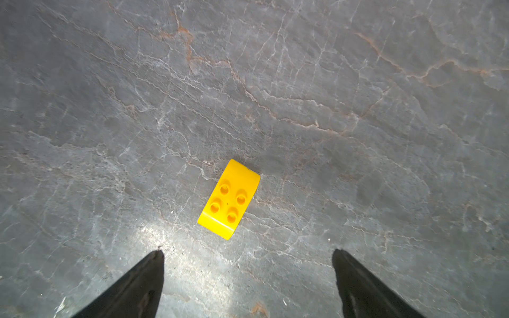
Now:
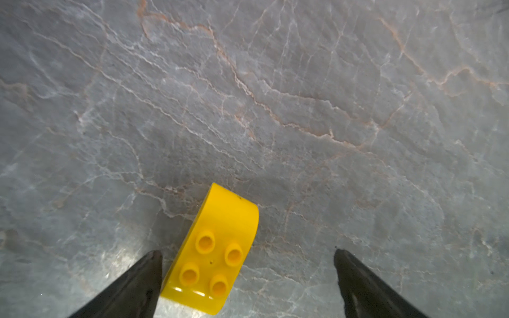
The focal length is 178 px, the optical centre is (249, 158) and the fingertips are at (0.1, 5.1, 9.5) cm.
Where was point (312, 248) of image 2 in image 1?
[303, 207]
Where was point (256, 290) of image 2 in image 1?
[262, 232]
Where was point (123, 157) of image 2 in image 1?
[179, 143]
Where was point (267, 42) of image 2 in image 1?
[266, 64]
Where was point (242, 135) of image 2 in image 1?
[250, 127]
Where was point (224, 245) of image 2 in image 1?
[235, 193]
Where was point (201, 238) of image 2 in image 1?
[222, 188]
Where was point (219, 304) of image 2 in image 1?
[231, 231]
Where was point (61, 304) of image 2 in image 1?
[150, 225]
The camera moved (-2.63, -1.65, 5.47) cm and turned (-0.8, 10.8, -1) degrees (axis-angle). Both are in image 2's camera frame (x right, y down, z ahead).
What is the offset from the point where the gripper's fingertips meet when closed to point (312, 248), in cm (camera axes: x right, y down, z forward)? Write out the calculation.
In image 1: (303, 207)
Lens distortion: small
Without the rotation = (303, 207) rotated by (0.8, -10.8, 1) degrees = (267, 203)
Disparity in x = 267 - 312 = -45 px
Pixels from centre = 267 - 249 = 18 px
Depth = (focal length × move right - pixels from centre × move ahead) / disparity = (178 × (-2.63) - 18 × 5.47) / (-45) = (-468.14 - 98.46) / (-45) = -566.6 / (-45) = 12.6 cm
Right of the camera ≈ 4.5 cm
Down from the camera ≈ 5.9 cm
From the fingertips = (right, down, depth) - fingertips = (4.5, 5.9, 12.6) - (0.1, 5.1, 9.5) = (4.4, 0.8, 3.1) cm
If I closed now, would that point be between the fingertips? no
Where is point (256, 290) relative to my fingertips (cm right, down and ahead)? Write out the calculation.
In image 1: (262, 232)
Lens distortion: small
Without the rotation = (262, 232) rotated by (0.8, -10.8, 1) degrees = (227, 229)
Disparity in y = 229 - 290 = -61 px
Pixels from centre = 229 - 158 = 71 px
Depth = (focal length × move down - pixels from centre × move ahead) / disparity = (178 × (-1.65) - 71 × 5.47) / (-61) = (-293.7 - 388.37) / (-61) = -682.07 / (-61) = 11.2 cm
Right of the camera ≈ 0.5 cm
Down from the camera ≈ 7.7 cm
From the fingertips = (right, down, depth) - fingertips = (0.5, 7.7, 11.2) - (0.1, 5.1, 9.5) = (0.4, 2.6, 1.7) cm
If I closed now, would that point be between the fingertips? no
